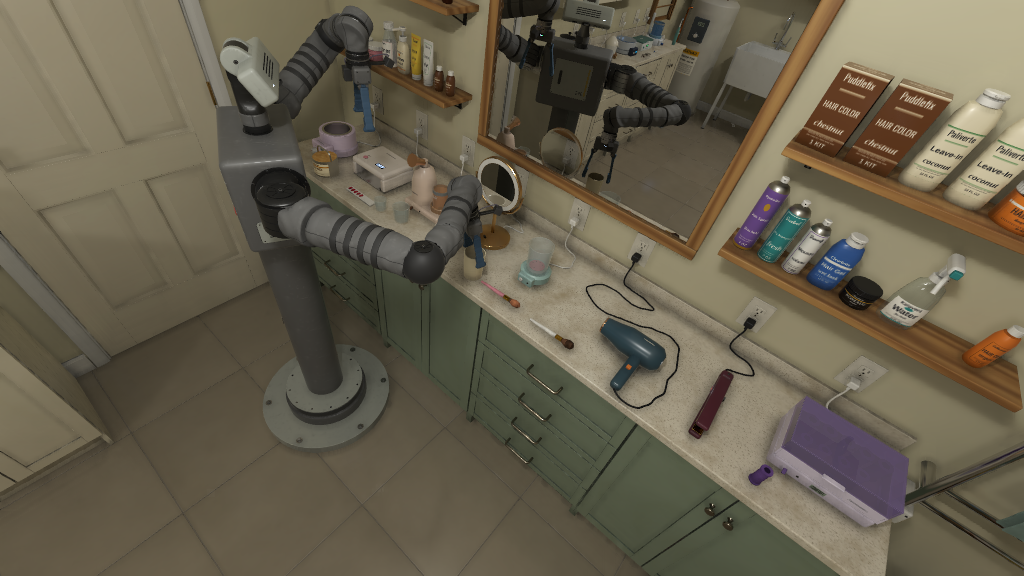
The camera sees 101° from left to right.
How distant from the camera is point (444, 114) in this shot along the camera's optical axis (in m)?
1.748

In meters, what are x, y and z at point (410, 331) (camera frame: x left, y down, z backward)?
(0.455, 0.195, -1.908)

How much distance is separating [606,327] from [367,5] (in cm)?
159.8

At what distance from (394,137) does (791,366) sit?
1.846 metres

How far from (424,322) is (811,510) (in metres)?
1.371

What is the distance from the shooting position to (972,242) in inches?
35.93

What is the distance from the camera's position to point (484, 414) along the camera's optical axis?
1.833 metres

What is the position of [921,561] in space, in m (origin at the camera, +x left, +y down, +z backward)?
(-1.299, 0.867, -1.350)

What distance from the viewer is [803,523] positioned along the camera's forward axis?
1.026 m

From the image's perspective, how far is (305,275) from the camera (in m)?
1.388

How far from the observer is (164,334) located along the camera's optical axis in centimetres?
210.0

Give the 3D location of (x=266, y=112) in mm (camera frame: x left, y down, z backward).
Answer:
(612, -438, -1062)

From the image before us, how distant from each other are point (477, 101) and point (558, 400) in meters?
1.127

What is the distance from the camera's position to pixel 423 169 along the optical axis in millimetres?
1574

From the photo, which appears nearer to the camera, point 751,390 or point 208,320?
point 751,390

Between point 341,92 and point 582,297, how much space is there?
5.387 feet

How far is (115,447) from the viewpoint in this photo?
171.3 cm

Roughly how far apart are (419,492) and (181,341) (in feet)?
4.616

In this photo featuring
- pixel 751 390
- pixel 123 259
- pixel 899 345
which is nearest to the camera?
pixel 899 345

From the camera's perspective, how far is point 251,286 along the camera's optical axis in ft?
7.717

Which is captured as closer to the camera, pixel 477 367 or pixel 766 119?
pixel 766 119

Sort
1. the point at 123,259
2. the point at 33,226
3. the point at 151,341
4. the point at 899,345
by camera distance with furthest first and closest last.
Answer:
the point at 151,341, the point at 123,259, the point at 33,226, the point at 899,345
